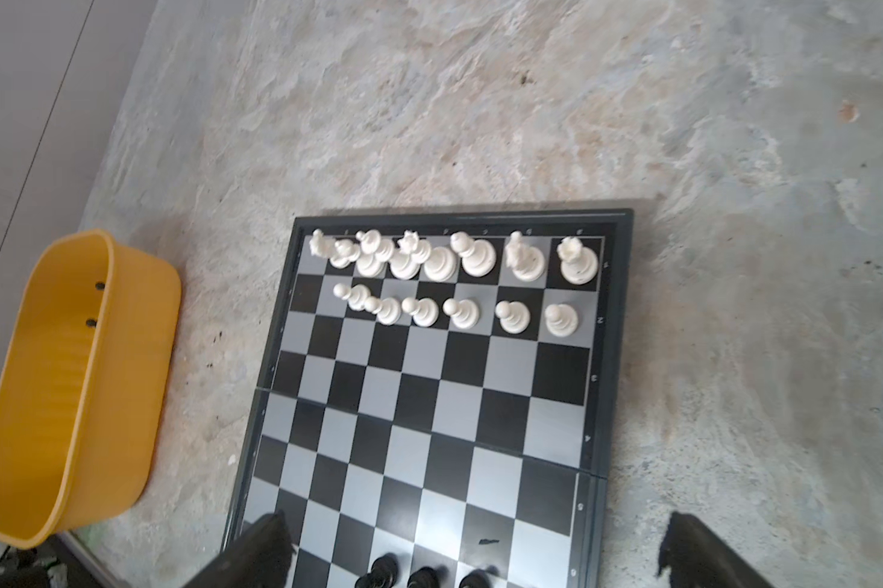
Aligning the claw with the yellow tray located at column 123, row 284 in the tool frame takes 0.297 metres left and 0.053 metres down.
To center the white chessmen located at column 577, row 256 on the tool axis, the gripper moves 0.051 metres right and 0.020 metres up.
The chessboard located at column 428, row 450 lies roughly 0.142 metres from the fingertips.
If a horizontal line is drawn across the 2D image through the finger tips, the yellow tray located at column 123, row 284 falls above it.
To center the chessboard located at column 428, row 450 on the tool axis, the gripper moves 0.023 metres left and 0.085 metres down.
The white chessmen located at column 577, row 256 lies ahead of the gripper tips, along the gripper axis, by 0.120 metres.
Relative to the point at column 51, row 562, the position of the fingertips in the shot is higher.
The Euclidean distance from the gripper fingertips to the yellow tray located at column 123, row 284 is 0.399 metres.
